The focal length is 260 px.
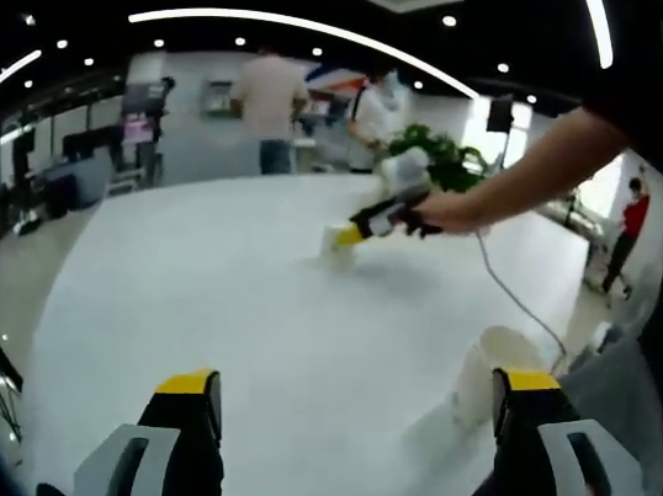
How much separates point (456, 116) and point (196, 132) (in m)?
5.777

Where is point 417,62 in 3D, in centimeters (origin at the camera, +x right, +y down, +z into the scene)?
(144.7, -336.3, 364.3)

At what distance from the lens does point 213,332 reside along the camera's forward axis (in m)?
0.309

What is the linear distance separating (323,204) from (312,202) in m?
0.038

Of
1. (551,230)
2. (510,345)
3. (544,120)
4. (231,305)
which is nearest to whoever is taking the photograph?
(510,345)

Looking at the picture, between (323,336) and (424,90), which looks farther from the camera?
(424,90)

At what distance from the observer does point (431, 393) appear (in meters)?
0.256

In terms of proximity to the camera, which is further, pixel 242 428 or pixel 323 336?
pixel 323 336

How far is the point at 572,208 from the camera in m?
1.976

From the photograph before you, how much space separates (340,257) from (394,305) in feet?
0.431

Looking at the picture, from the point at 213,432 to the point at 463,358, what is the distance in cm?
34.0

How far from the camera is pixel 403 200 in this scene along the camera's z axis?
0.397m

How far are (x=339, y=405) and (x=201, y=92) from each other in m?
5.252

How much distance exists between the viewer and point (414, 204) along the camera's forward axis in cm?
38.8

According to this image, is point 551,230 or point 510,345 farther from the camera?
point 551,230

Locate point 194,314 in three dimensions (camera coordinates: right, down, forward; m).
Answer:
(-0.200, 0.093, 0.333)

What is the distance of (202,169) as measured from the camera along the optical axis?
0.980 meters

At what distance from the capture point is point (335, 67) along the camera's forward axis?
469.8 cm

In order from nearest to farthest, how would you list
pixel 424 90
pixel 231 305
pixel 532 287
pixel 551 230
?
pixel 231 305
pixel 532 287
pixel 551 230
pixel 424 90

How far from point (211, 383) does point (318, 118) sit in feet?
18.174

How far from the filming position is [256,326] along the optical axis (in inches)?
13.11

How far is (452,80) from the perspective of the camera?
4145 mm

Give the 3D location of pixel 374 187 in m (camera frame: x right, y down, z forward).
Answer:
(0.188, -0.272, 1.145)
